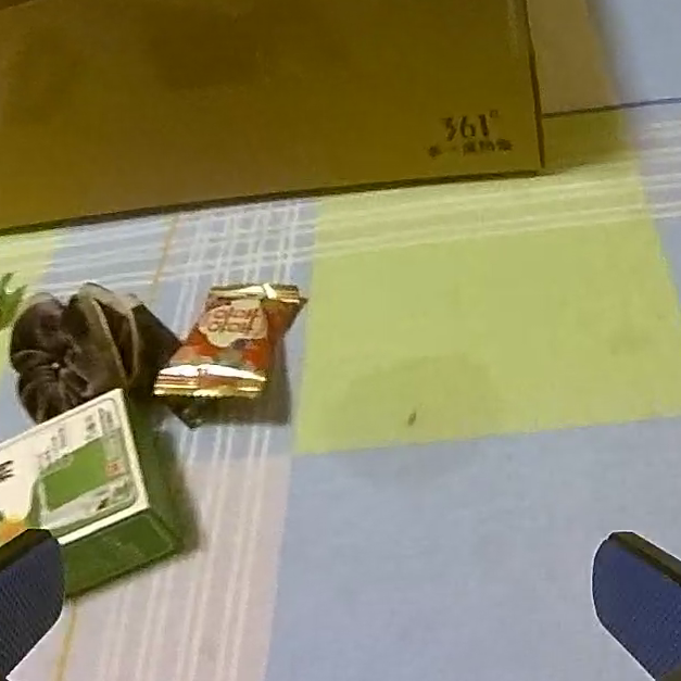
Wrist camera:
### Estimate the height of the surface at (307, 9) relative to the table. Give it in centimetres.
Its height is 9.9 centimetres.

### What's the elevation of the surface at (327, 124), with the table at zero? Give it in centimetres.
Its height is 3.9 centimetres.

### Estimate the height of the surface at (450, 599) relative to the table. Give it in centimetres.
It's 0.0 centimetres up.

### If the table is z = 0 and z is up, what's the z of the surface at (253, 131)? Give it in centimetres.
Its height is 4.1 centimetres.

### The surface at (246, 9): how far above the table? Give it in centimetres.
It's 10.3 centimetres up.

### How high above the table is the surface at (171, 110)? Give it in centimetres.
Its height is 5.9 centimetres.

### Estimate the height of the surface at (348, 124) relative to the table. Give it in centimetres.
It's 3.8 centimetres up.

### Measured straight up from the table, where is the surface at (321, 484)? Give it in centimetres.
It's 0.0 centimetres up.

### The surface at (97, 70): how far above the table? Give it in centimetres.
Its height is 8.9 centimetres.

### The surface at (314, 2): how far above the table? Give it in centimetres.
It's 10.1 centimetres up.

